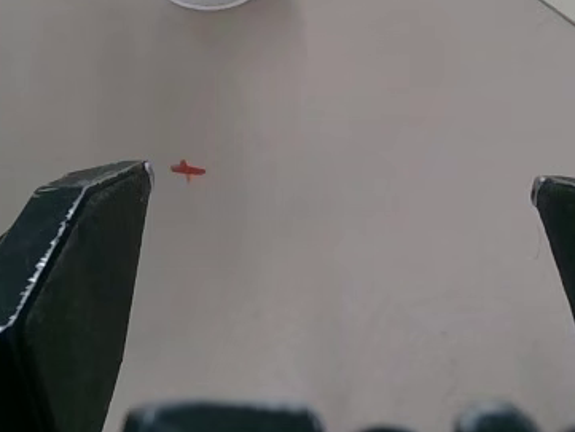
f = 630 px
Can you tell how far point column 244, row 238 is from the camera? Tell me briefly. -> The depth is 27 centimetres.
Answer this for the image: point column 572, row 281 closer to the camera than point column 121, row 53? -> yes
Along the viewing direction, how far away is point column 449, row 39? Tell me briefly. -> Estimated at 33 centimetres.
